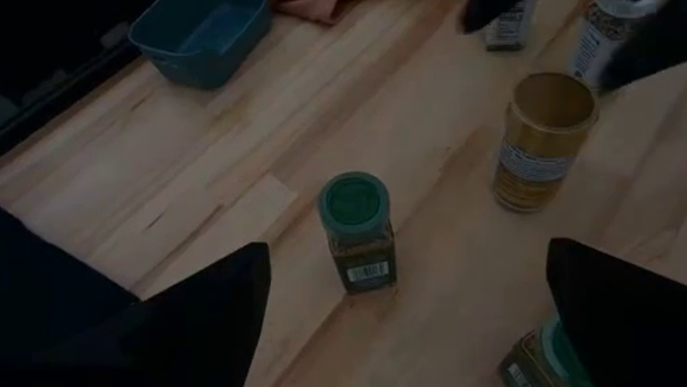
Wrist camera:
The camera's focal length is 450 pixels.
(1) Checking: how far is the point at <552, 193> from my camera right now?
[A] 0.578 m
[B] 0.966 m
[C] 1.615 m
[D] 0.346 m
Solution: D
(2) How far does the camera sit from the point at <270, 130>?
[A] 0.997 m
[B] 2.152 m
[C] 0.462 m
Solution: C
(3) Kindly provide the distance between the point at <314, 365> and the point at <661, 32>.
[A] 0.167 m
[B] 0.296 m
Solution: B
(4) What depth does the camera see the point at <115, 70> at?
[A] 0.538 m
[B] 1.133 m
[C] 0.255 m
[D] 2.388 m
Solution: A
